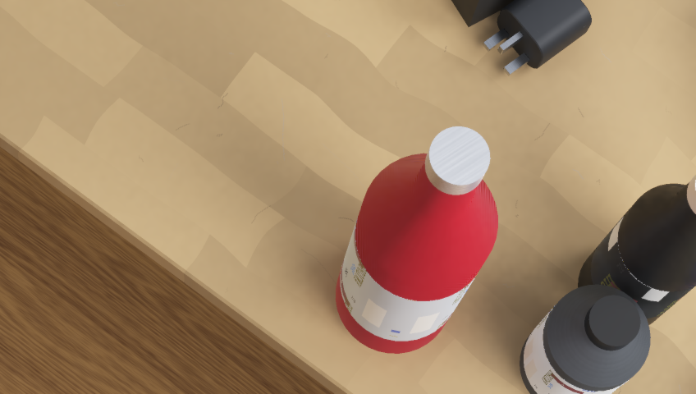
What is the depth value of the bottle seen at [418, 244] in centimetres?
93.5cm
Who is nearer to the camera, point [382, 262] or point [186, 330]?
point [382, 262]
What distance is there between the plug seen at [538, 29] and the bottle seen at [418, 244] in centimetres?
28.4cm
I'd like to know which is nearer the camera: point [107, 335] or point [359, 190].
point [359, 190]
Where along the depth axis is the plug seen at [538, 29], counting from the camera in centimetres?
116.9cm
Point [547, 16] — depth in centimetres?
117.2cm
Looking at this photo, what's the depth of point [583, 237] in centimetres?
117.2cm
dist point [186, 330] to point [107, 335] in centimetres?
8.1cm
